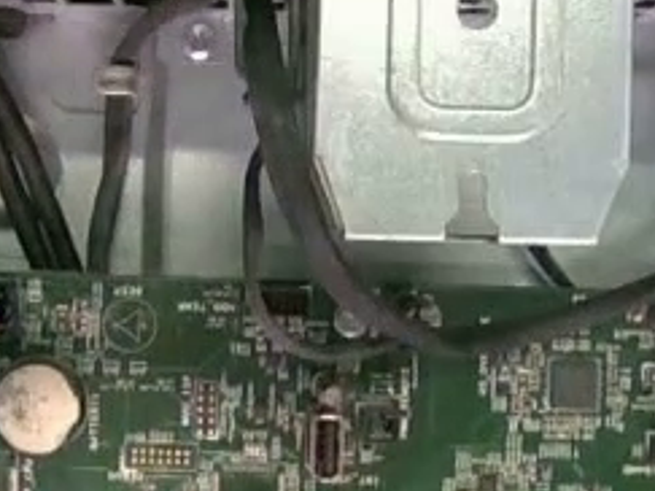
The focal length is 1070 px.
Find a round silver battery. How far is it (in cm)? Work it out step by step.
Location: (30, 397)
Edge pixels: (3, 439), (71, 370)
Span in the image = √((71 - 3)² + (439 - 370)²) = 97 px
True span ≈ 2.2 cm
Distance = focal length × true span / span in the image = 1070 × 2.2 / 97 = 24.3 cm
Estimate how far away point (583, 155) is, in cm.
16.3
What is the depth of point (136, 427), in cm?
24.7
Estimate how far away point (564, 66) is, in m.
0.163
